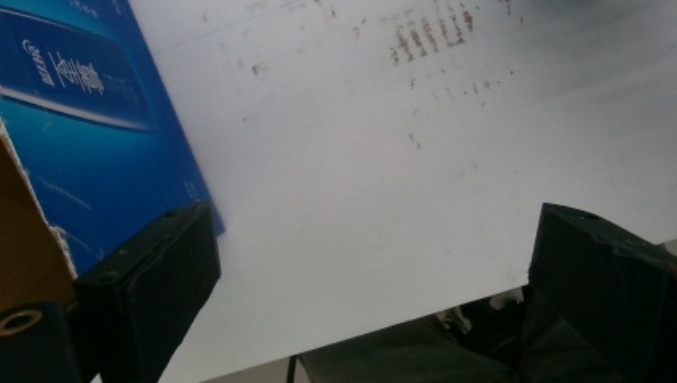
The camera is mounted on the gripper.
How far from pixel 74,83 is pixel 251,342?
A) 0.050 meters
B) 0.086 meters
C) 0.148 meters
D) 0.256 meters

D)

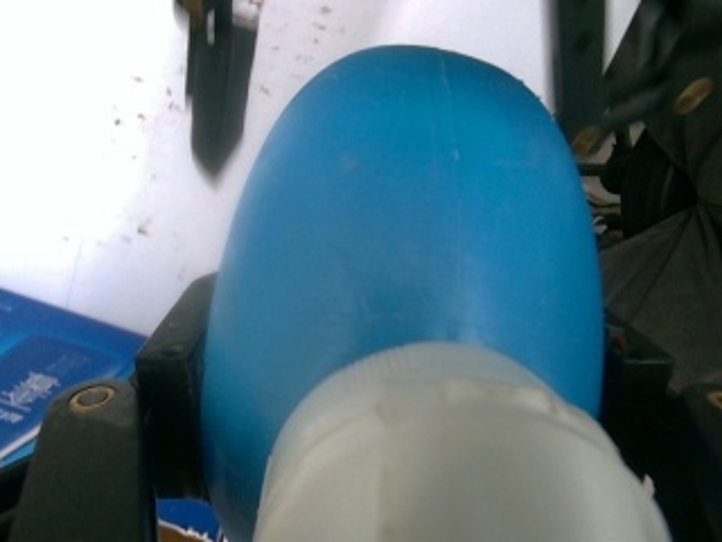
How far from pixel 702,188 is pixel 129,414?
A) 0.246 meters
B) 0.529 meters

B)

